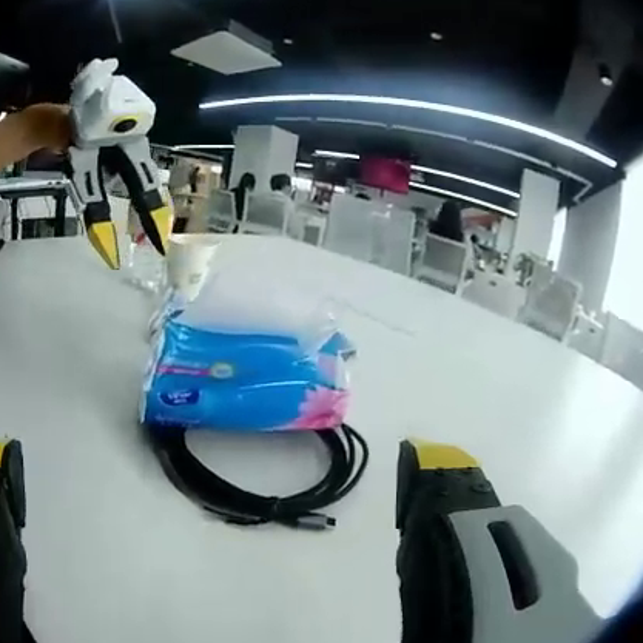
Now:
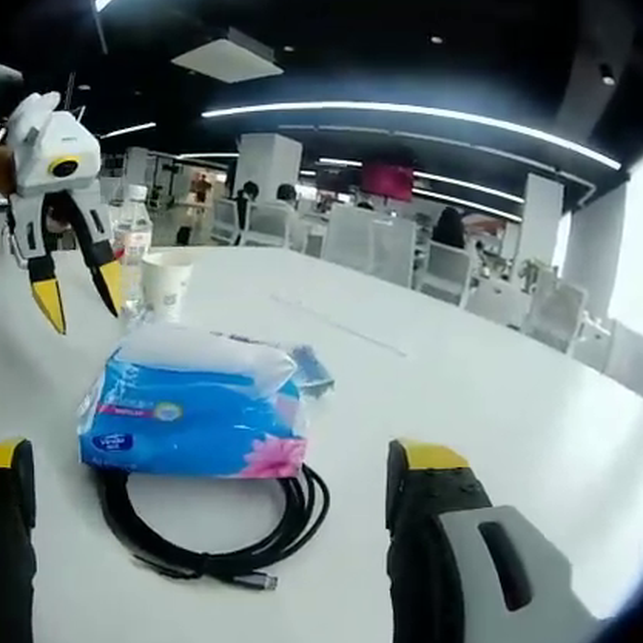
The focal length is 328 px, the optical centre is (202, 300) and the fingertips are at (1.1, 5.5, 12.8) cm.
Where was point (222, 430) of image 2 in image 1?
[273, 386]
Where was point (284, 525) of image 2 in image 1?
[332, 472]
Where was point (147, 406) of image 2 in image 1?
[202, 366]
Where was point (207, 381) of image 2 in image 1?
[255, 342]
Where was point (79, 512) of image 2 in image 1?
[140, 469]
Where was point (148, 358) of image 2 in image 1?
[201, 321]
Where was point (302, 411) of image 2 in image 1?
[341, 369]
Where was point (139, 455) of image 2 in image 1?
[203, 409]
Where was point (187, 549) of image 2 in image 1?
[256, 494]
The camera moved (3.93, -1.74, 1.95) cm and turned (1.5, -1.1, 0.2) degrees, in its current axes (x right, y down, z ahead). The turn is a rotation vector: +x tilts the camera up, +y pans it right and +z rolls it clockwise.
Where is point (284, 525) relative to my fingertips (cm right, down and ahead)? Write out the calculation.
Match in image 1: (332, 472)
Lens distortion: too large to triangulate
Depth by eye ≈ 15.7 cm
Right of the camera ≈ 4.8 cm
Down from the camera ≈ 13.3 cm
Offset = (right, down, depth) - fingertips = (4.8, 13.3, 15.7) - (1.1, 5.5, 12.8) = (3.7, 7.8, 2.9) cm
Is that point where the fingertips would close? no
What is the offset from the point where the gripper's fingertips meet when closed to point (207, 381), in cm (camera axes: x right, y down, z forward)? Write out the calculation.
Match in image 1: (255, 342)
Lens distortion: small
With the camera's turn undone = (255, 342) rotated by (-1.5, 1.1, -0.2) degrees = (262, 351)
Parallax in x = 262 - 207 = 55 px
Pixels from centre = 262 - 202 = 60 px
Depth = (focal length * move right - pixels from centre * move ahead) / parallax = (328 * 3.93 - 60 * 1.95) / 55 = (1289.04 - 117) / 55 = 1172.04 / 55 = 21.3 cm
Right of the camera = (x - centre x) * depth / focal length = (207 - 202) * 21.3 / 328 = 0.3 cm
Down from the camera = (y - centre y) * depth / focal length = (381 - 300) * 21.3 / 328 = 5.3 cm
Offset = (right, down, depth) - fingertips = (0.3, 5.3, 21.3) - (1.1, 5.5, 12.8) = (-0.8, -0.2, 8.5) cm
Is that point where the fingertips would close? no
